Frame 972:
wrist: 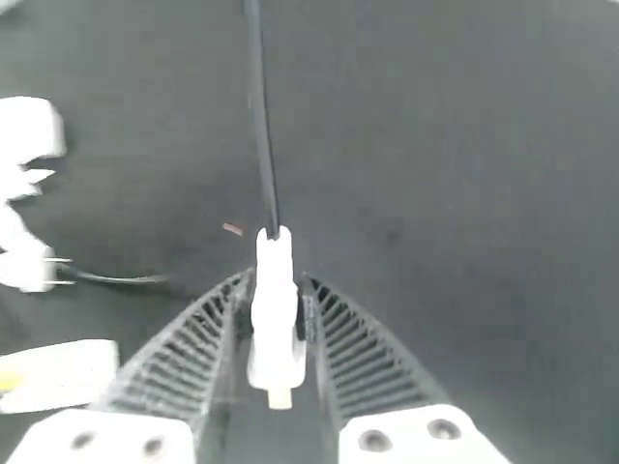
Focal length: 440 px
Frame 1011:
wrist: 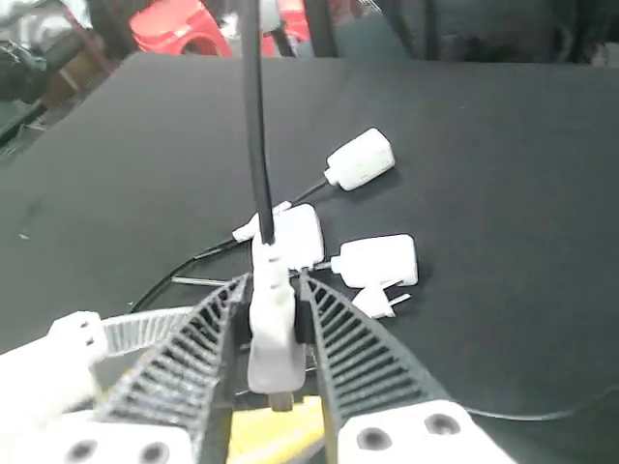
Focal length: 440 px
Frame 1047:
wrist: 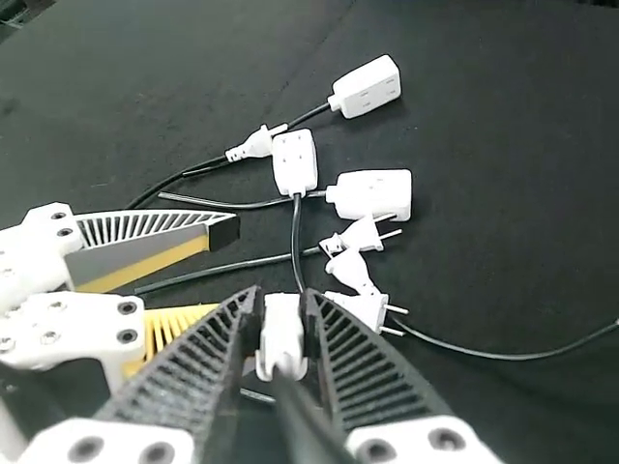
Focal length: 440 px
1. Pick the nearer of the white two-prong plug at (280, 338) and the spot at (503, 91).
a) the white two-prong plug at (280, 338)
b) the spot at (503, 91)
a
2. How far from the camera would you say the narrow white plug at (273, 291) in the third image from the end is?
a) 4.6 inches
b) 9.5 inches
a
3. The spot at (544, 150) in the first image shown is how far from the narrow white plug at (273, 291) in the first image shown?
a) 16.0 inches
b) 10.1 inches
b
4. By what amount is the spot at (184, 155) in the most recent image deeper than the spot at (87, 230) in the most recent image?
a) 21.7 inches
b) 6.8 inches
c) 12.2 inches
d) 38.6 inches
b
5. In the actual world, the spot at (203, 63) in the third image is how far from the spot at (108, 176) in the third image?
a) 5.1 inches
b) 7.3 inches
a
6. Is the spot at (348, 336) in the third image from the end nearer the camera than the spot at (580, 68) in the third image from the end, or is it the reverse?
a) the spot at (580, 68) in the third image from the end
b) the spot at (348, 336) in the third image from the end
b
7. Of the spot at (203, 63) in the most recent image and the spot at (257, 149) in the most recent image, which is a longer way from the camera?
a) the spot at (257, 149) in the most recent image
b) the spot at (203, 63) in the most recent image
b
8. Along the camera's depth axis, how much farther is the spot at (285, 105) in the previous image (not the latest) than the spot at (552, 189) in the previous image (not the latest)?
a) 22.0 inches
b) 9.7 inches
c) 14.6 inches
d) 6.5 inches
d
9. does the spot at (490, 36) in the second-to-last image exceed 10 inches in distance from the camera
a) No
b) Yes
b
